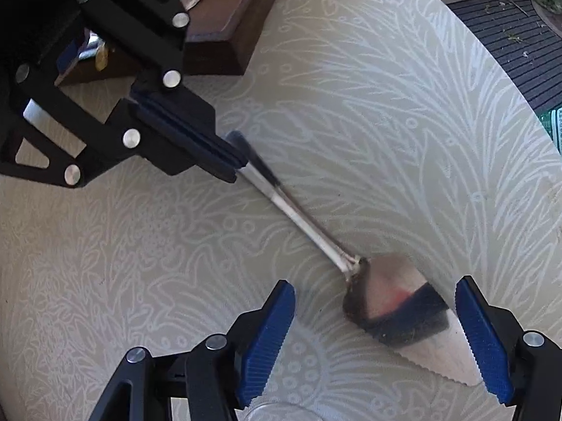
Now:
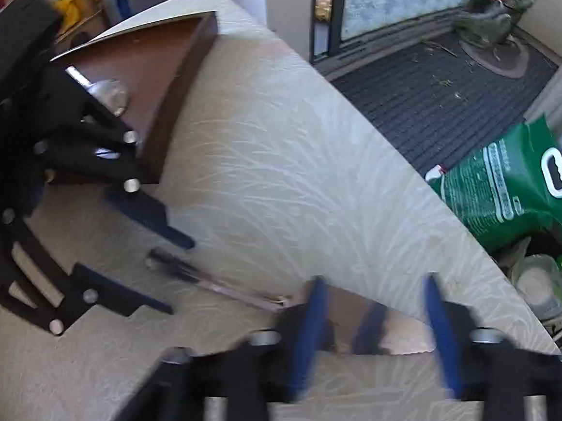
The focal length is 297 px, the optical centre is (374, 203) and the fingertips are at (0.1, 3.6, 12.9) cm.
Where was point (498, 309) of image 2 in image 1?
out of view
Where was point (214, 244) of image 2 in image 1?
[311, 147]
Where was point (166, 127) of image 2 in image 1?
[258, 16]
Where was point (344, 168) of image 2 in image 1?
[465, 89]
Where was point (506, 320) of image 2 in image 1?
out of view
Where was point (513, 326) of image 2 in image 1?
out of view
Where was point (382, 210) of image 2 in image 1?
[501, 139]
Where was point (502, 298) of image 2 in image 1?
out of view
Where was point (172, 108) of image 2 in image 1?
out of view
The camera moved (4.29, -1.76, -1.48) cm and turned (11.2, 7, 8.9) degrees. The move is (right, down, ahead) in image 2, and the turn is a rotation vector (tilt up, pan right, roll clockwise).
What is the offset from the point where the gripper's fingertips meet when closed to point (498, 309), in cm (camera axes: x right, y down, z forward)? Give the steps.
In image 1: out of view, so can't triangulate
Depth by eye: about 16.3 cm
Right of the camera: about 7.6 cm
Down from the camera: about 6.5 cm
Offset = (right, down, depth) - fingertips = (7.6, 6.5, 16.3) - (0.1, 3.6, 12.9) = (7.5, 2.9, 3.4) cm
Would the fingertips close on that exact spot? no
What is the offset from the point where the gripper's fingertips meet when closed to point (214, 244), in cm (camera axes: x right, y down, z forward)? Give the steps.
In image 1: (311, 147)
Lens distortion: too large to triangulate
Depth by eye: about 15.2 cm
Right of the camera: about -9.2 cm
Down from the camera: about 2.4 cm
Offset = (right, down, depth) - fingertips = (-9.2, 2.4, 15.2) - (0.1, 3.6, 12.9) = (-9.3, -1.2, 2.3) cm
Would the fingertips close on that exact spot? no
